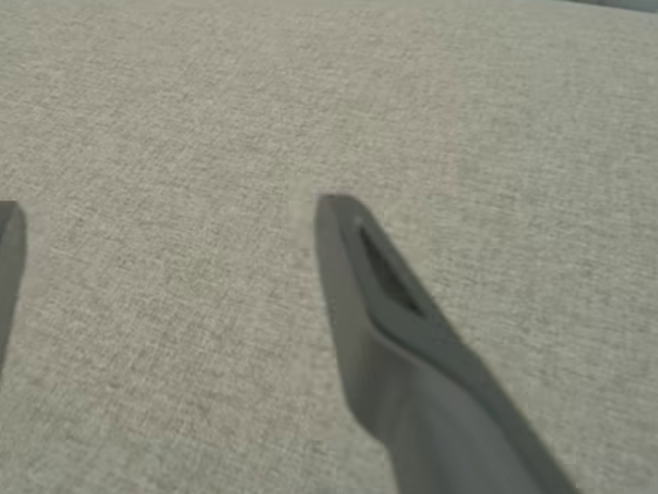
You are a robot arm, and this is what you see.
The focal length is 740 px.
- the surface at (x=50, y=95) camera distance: 252mm
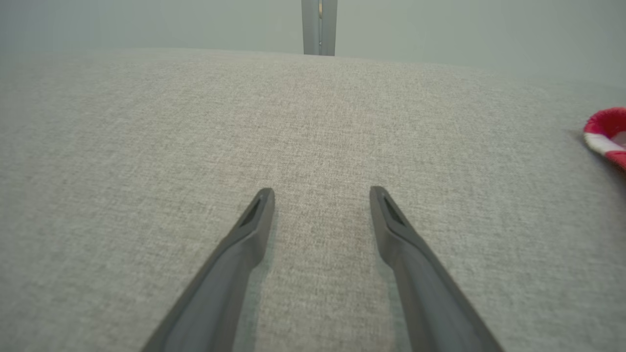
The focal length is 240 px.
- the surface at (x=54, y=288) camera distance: 87mm
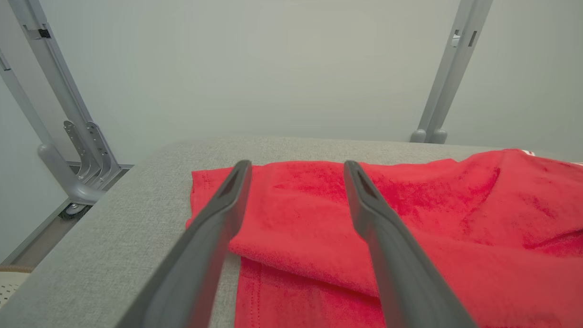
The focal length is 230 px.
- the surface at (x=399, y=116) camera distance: 638mm
